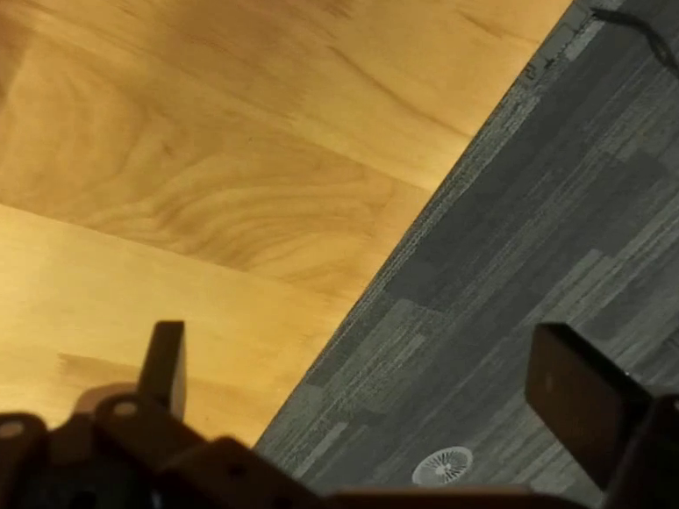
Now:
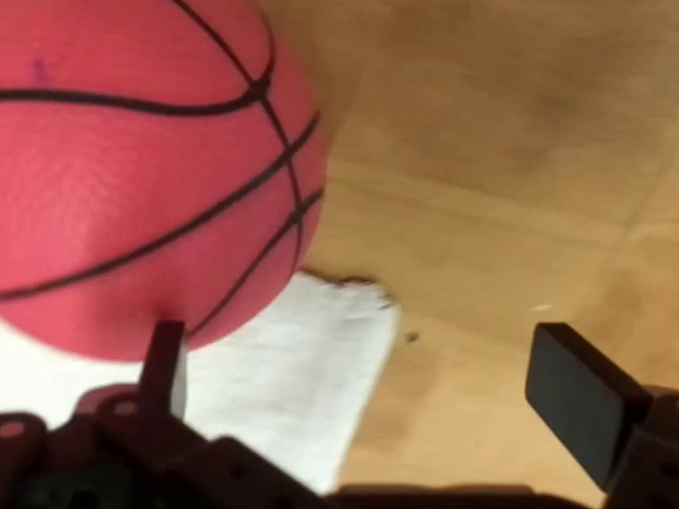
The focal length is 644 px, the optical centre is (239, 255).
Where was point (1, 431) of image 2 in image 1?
on the gripper
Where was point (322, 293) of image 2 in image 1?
out of view
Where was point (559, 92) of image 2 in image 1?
out of view
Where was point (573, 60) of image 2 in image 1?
out of view
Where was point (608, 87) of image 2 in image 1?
out of view
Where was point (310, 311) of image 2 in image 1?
out of view
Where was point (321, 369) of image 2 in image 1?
out of view
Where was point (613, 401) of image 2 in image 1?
on the gripper
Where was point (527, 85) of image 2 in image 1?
out of view
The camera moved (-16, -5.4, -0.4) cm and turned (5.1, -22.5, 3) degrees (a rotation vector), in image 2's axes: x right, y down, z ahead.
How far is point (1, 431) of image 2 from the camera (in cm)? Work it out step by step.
Same point in image 1: it moves with the camera, so can't triangulate
Depth by eye ≈ 10.5 cm
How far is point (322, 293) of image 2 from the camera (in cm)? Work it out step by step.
Same point in image 1: out of view, so can't triangulate
Depth by eye ≈ 27.8 cm
